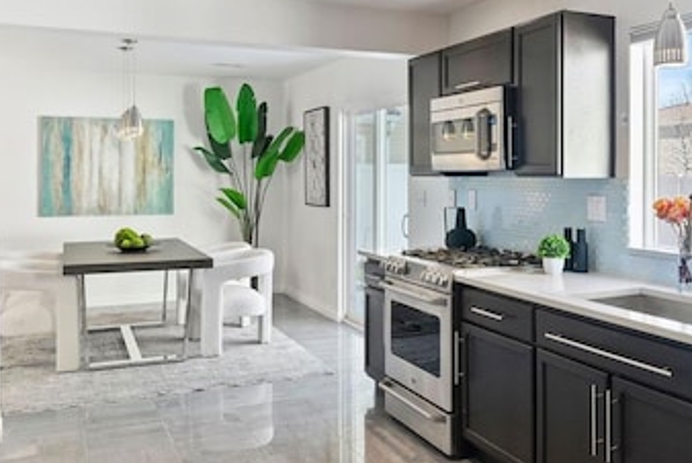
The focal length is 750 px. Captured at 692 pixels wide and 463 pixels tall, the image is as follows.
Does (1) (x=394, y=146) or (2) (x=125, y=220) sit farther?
(2) (x=125, y=220)

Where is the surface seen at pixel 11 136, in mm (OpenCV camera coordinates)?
(-3154, -919, 7400)

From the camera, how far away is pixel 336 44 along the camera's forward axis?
4729mm

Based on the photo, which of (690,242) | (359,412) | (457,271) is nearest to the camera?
(690,242)

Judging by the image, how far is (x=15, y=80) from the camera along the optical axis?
738 centimetres

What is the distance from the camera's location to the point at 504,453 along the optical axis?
3271mm

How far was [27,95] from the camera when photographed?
292 inches

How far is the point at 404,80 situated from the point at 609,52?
8.00 feet

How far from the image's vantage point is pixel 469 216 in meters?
4.80

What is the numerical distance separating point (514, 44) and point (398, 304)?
1.54 metres

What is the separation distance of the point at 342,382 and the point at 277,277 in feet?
12.4

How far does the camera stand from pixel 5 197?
7.42 meters

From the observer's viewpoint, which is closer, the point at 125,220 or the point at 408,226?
the point at 408,226

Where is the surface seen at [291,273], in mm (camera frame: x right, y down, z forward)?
(-577, 454, 8379)

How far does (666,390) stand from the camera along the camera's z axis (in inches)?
92.3

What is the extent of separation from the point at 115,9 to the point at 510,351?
2.88 m

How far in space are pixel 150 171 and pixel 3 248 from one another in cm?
153

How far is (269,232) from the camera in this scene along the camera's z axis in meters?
8.58

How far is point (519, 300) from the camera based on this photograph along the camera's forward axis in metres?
3.12

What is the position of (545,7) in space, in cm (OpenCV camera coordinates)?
(111, -124, 397)

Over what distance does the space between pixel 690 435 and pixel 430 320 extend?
1667mm

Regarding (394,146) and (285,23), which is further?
(394,146)

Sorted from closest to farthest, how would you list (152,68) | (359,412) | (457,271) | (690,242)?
1. (690,242)
2. (457,271)
3. (359,412)
4. (152,68)
